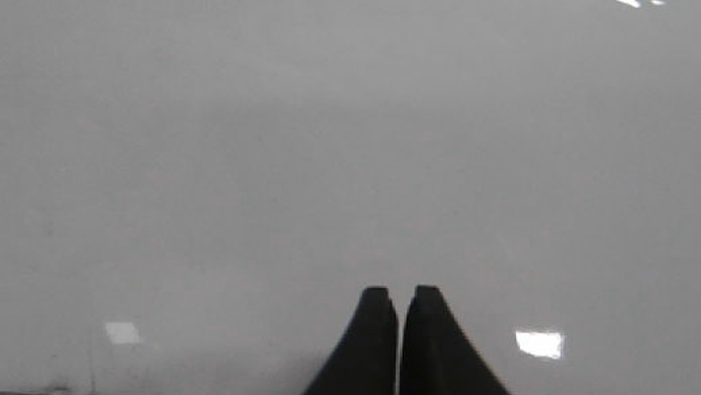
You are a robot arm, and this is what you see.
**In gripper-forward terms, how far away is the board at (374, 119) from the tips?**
Around 0.053 metres

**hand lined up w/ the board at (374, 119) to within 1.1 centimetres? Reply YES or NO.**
NO

